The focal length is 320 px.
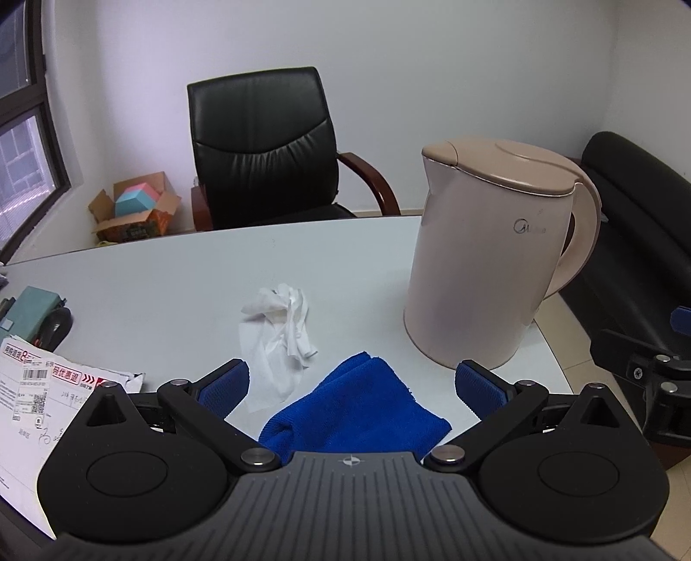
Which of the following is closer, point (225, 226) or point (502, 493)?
point (502, 493)

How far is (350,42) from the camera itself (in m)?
1.22

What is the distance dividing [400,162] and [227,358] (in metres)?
1.61

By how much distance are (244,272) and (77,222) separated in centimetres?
137.0

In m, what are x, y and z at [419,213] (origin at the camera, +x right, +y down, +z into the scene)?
(0.406, -0.446, 1.944)

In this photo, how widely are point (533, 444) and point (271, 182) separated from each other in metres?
1.11

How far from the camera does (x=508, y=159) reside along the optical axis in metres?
0.23

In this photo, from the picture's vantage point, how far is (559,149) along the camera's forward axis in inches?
67.50

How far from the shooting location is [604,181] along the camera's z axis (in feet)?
4.82

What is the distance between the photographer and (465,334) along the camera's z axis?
0.31 meters

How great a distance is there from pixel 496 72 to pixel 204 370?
6.191 feet

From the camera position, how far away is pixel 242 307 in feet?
1.30

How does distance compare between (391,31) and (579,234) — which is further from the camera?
(391,31)

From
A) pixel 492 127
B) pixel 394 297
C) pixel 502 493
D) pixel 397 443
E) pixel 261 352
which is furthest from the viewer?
pixel 492 127

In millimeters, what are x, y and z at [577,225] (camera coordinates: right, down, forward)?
(248, -67, 296)

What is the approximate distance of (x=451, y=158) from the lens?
0.790ft

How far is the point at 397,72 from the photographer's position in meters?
1.35

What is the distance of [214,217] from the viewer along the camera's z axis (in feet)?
3.33

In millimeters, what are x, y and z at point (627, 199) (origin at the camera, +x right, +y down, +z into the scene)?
(1573, -496, 1324)

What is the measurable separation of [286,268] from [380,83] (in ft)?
4.42

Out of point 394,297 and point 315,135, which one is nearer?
point 394,297

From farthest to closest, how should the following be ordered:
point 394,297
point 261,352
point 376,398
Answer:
1. point 394,297
2. point 261,352
3. point 376,398

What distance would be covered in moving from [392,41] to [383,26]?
9.5cm
